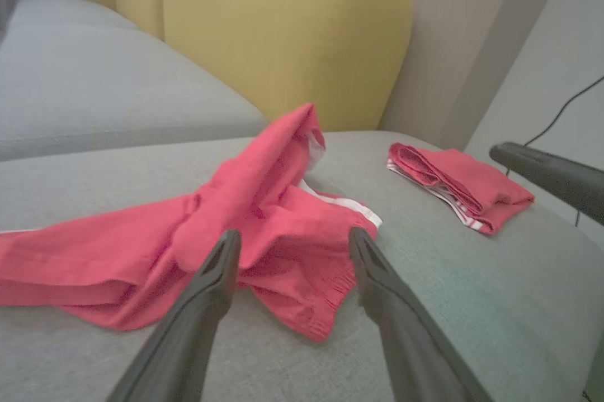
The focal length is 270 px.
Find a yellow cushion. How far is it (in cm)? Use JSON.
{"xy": [298, 52], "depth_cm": 59.0}
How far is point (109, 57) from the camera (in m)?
0.697
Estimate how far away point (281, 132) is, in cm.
22.7
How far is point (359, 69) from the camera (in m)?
0.615
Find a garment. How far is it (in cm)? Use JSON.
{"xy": [482, 194], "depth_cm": 36.0}
